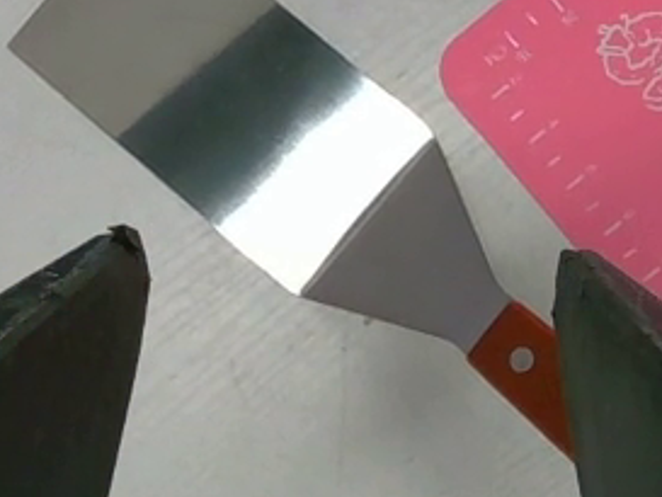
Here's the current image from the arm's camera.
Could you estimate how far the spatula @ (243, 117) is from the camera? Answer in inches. Approximately 13.9 inches.
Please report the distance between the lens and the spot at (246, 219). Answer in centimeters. Depth: 35.3 centimeters.
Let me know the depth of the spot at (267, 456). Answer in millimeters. Around 355 millimeters.
